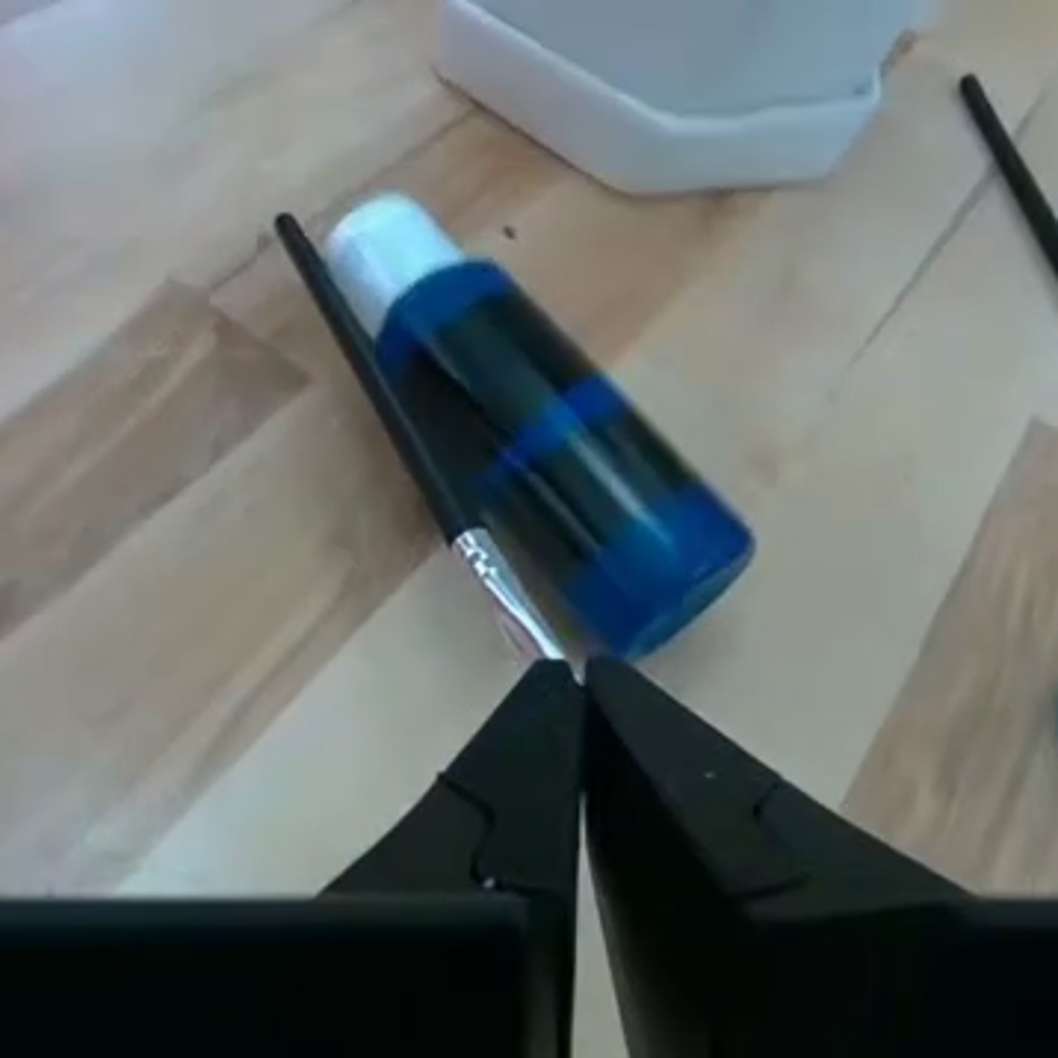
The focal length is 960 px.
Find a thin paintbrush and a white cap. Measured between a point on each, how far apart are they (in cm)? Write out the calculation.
Thin paintbrush: pixel (456, 515), depth ≈ 17.1 cm
White cap: pixel (385, 249), depth ≈ 18.2 cm
Offset in the image plane ≈ 5.3 cm
Depth offset = 18.2 − 17.1 = 1.1 cm
Distance = √(offset in the image plane² + depth offset²) = √(5.3² + 1.1²) = 5.4 cm
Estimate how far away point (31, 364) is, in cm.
18.5
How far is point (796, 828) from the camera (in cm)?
6.6
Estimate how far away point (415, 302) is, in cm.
17.3
